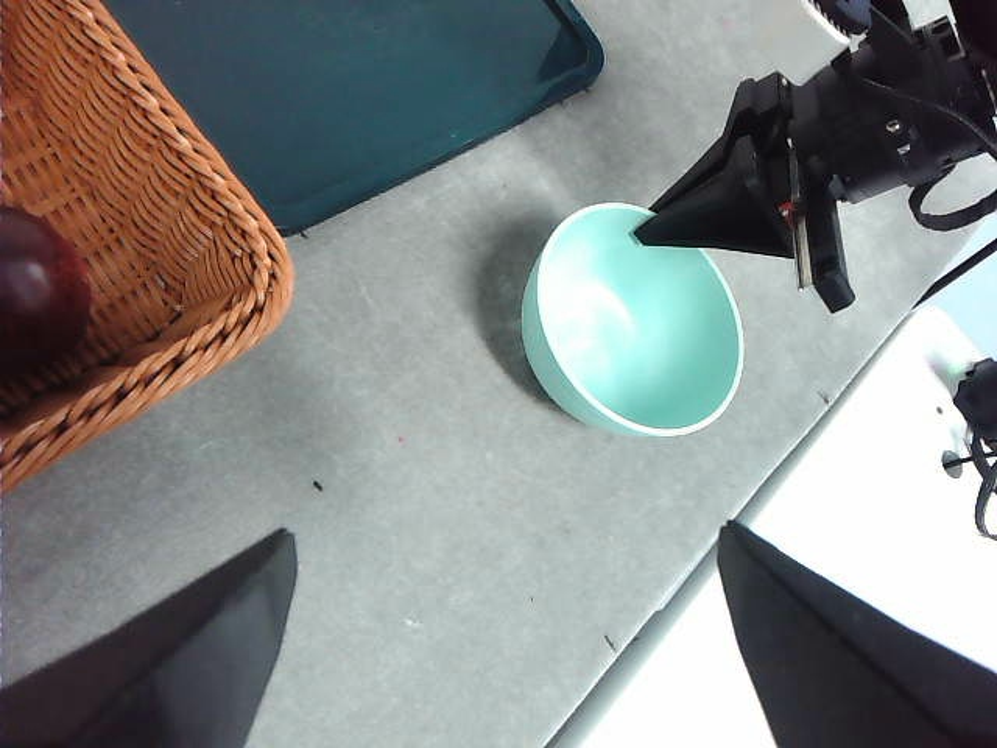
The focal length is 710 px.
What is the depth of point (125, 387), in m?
0.23
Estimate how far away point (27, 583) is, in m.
0.26
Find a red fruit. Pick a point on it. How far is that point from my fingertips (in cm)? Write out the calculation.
Where the fingertips would meet: pixel (516, 544), depth ≈ 12.3 cm
Red fruit: pixel (42, 273), depth ≈ 24.3 cm
Ahead = object depth - fingertip depth = 24.3 - 12.3 = 12.0 cm
Right of the fingertips ≈ -16.1 cm
Down from the fingertips ≈ -6.4 cm
Distance = √(ahead² + right² + down²) = √(12.0² + (-16.1)² + (-6.4)²) = 21.1 cm
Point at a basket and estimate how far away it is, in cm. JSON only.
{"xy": [105, 156], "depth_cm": 29.0}
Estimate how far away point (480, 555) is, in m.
0.33
